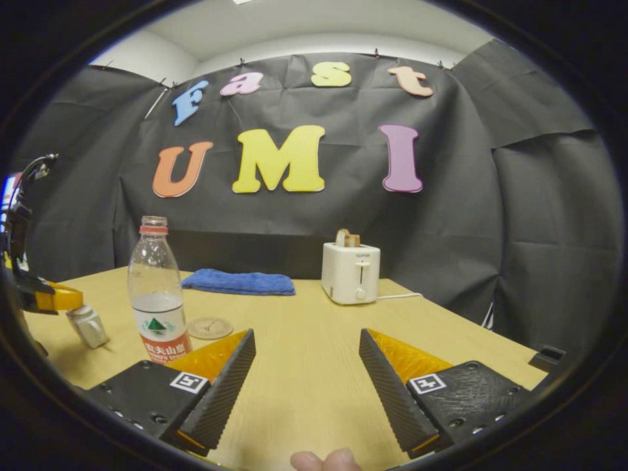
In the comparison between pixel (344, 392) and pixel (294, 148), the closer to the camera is pixel (344, 392).
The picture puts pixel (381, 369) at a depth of 9 centimetres.
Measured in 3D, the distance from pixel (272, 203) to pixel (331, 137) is 37 centimetres.
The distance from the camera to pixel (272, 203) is 79 centimetres.
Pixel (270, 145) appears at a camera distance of 79 centimetres.
